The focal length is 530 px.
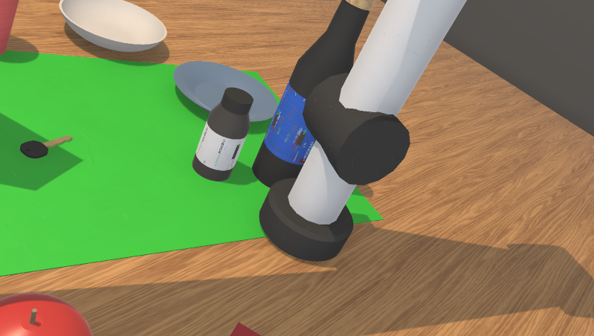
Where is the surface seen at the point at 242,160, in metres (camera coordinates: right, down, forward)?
(-0.063, -0.009, 0.616)

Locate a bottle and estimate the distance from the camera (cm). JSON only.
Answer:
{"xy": [308, 72], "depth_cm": 52.4}

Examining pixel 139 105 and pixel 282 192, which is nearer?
pixel 282 192

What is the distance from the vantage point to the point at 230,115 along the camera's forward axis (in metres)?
0.527

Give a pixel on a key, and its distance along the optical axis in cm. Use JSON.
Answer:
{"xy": [40, 147], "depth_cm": 49.6}

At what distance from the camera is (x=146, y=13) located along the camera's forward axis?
2.514 ft

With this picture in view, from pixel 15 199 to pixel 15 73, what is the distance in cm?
20.2

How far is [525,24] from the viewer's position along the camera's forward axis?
1320mm

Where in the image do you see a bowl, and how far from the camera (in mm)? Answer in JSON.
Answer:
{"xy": [112, 22], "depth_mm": 754}

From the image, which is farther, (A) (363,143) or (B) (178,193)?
(B) (178,193)

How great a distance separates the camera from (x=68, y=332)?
0.295 m

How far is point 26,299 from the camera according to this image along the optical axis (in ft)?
0.982

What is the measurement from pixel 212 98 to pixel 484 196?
41.8 cm

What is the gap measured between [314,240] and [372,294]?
8.2cm

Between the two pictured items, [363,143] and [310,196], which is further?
[310,196]

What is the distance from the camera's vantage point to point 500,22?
4.447 feet

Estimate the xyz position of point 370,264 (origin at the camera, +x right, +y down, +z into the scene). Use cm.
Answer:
(7.7, 10.0, 55.7)

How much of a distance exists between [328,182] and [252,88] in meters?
0.300

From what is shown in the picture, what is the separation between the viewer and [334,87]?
47.7cm

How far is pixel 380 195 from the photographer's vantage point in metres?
0.676
